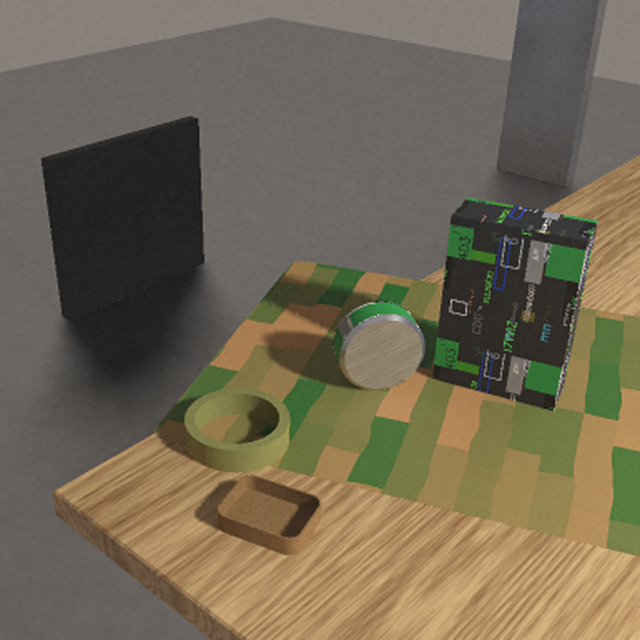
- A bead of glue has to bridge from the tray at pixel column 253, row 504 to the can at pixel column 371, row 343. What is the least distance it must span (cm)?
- 16 cm
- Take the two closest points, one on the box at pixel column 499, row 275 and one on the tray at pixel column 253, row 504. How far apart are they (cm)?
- 23 cm
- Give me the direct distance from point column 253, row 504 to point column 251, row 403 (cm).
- 13 cm
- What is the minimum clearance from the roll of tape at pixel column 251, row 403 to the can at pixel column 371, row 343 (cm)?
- 8 cm
